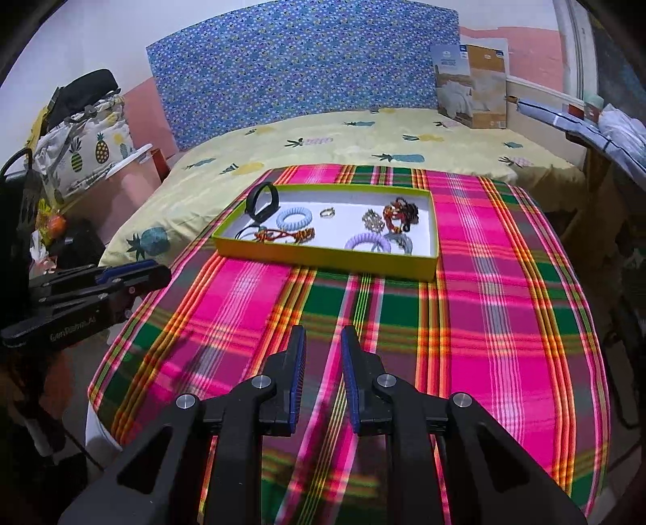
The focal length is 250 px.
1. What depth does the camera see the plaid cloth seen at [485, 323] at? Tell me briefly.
The depth is 7.9 inches.
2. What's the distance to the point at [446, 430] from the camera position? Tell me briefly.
The point at [446, 430] sits about 2.4 inches away.
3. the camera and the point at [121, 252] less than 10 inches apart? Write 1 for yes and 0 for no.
0
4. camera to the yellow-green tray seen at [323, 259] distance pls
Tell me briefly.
10.6 inches.
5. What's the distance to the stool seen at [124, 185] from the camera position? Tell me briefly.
Close to 30.2 inches.
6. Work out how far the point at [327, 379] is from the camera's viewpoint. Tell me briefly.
Somewhere near 7.5 inches.
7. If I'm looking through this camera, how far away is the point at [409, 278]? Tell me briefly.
About 10.0 inches.
